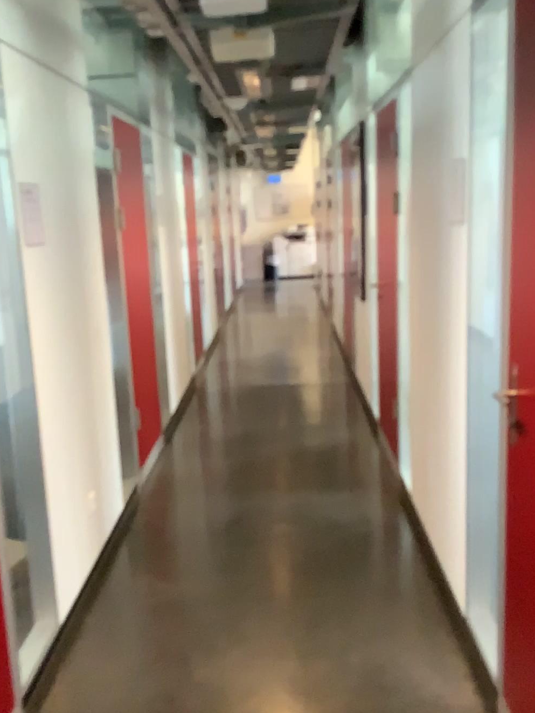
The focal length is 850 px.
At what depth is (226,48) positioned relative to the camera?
12.6 feet

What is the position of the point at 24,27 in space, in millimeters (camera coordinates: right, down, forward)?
(-883, -1193, 3109)

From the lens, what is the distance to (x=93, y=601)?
3477mm

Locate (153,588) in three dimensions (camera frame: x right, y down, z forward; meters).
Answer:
(-0.48, 0.99, 3.59)

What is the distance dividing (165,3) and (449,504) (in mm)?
2143

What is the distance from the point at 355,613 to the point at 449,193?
1.65 metres

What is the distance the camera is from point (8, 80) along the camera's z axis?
2.94 meters

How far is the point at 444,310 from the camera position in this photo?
11.1 feet

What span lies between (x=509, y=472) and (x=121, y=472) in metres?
2.94

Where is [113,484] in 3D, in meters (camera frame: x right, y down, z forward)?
(-0.81, 0.67, 4.44)

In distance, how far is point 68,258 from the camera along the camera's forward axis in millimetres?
3561

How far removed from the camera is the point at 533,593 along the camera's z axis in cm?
207

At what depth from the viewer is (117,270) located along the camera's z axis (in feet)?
15.4

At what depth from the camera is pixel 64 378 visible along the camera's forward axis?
3470mm

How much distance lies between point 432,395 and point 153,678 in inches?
66.4

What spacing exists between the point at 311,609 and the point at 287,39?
2.51 m

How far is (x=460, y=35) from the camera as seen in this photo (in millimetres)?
2952

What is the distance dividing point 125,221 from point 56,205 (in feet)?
4.84
